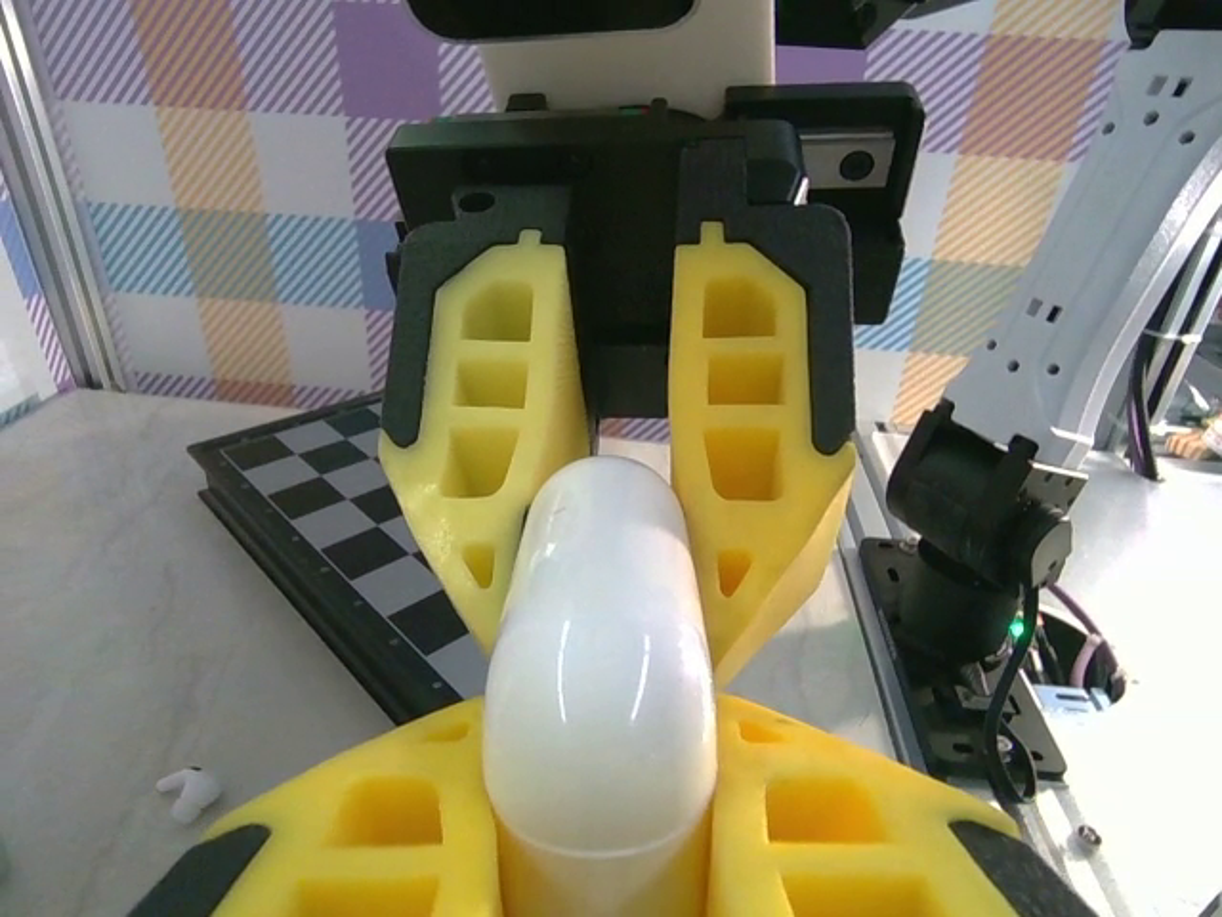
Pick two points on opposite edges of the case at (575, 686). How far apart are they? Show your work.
Real size ≈ 2.0 cm
Endpoints: (485, 686), (713, 686)
Apparent size = 713 - 485 = 228 px
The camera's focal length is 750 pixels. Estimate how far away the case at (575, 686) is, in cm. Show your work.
Depth = focal length · real size / apparent size = 750 · 2.0 / 228 = 6.6 cm
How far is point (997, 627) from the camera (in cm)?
42.1
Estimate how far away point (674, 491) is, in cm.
10.0
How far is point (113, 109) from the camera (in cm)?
66.9
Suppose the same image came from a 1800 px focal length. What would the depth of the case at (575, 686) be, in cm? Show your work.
Depth = focal length · real size / apparent size = 1800 · 2.0 / 228 = 15.8 cm
